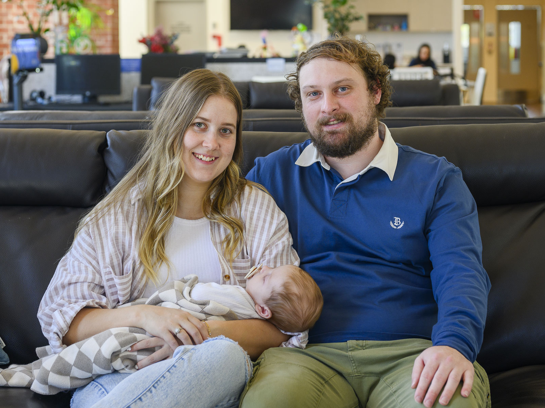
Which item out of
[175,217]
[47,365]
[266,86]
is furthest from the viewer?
[266,86]

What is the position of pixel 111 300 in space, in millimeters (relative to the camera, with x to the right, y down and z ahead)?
(-421, 251, 1469)

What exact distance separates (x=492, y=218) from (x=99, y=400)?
126cm

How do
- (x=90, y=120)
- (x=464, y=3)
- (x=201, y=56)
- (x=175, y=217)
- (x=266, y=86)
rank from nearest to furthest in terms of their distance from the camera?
(x=175, y=217) < (x=90, y=120) < (x=266, y=86) < (x=201, y=56) < (x=464, y=3)

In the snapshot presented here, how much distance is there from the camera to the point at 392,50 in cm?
1020

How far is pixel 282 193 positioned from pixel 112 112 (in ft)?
3.59

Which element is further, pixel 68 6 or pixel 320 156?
pixel 68 6

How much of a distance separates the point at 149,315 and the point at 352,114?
79cm

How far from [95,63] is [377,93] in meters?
4.46

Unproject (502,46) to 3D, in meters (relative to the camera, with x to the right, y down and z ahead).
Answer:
(6.19, -4.25, 15.33)

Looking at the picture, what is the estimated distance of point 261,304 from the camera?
147 centimetres

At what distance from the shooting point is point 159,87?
11.9 ft

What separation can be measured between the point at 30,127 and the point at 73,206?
40 centimetres

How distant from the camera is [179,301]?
4.67 feet

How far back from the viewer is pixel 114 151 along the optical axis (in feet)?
5.85

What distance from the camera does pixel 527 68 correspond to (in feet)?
51.1

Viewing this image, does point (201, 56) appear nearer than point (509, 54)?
Yes

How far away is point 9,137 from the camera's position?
177 cm

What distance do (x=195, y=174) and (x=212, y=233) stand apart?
0.58 feet

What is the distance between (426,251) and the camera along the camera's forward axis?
5.12 ft

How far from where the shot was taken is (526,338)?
1.62 meters

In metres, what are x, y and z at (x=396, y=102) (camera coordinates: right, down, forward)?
(0.74, -0.61, 3.37)

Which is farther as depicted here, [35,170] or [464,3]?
[464,3]
